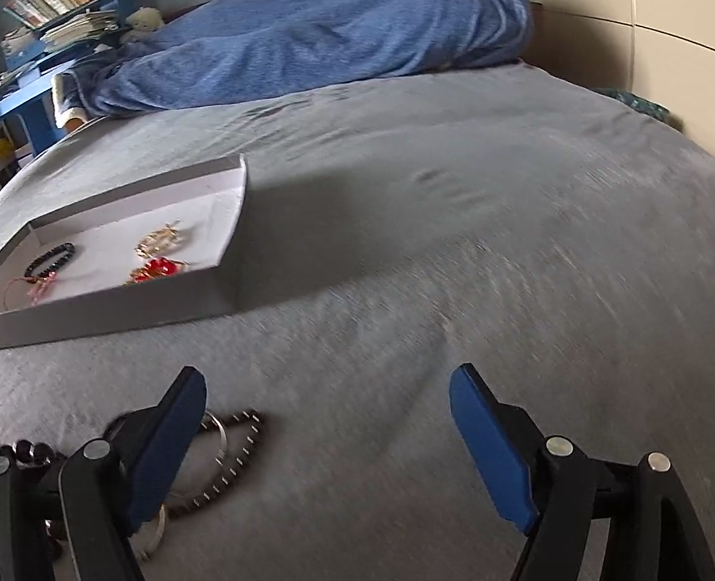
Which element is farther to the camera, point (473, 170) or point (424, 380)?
point (473, 170)

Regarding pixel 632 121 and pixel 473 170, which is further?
pixel 632 121

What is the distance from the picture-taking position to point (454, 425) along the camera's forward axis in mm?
154

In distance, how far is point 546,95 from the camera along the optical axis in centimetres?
57.1

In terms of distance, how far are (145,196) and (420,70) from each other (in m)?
0.749

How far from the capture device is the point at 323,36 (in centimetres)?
82.5

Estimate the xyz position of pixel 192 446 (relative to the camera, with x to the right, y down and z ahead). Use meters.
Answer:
(-0.076, 0.075, 0.157)

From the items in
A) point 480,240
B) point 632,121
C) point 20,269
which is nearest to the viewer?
point 480,240

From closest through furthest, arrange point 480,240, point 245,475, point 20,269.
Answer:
1. point 245,475
2. point 480,240
3. point 20,269

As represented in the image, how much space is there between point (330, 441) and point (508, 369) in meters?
0.091

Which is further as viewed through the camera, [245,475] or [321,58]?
[321,58]

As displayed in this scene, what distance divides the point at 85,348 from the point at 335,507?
7.86 inches

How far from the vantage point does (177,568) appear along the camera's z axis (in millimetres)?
108

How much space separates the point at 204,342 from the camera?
0.686 feet

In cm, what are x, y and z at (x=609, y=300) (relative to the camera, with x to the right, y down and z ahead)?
(15.4, 0.8, 19.4)

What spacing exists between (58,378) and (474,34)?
0.988 metres

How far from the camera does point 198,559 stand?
0.370 ft

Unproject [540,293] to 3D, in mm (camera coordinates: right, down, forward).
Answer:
(110, 2, 210)

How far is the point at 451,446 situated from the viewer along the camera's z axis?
0.147 m

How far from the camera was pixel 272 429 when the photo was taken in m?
0.163

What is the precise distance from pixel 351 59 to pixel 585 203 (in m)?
0.763

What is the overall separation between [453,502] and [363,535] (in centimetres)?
3.6

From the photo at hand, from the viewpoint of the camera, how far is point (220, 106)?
0.839m
